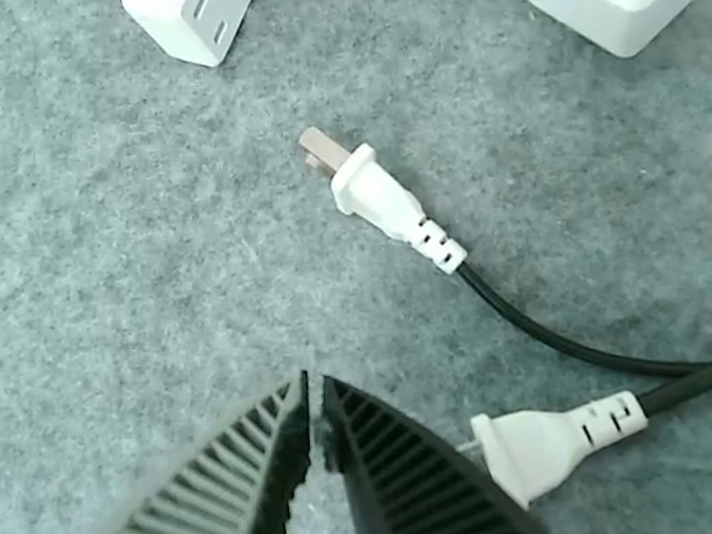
I need the actual distance from the point at (300, 178) to the slotted socket at (192, 3), not the on-screen one. (in cm) No need to be exact.
5 centimetres

Does the point at (693, 108) appear closer to the camera than the point at (102, 226) in this picture?
yep

The point at (176, 161) is how far from the point at (105, 304)? (in cm) No need to be exact.
4 centimetres

In this picture, how far from the camera is the slotted socket at (192, 3)? (in cm) No need to be exact.
15 centimetres

At what distance from the camera does the point at (507, 417) appear? (in cm) No need to be exact.
13 centimetres

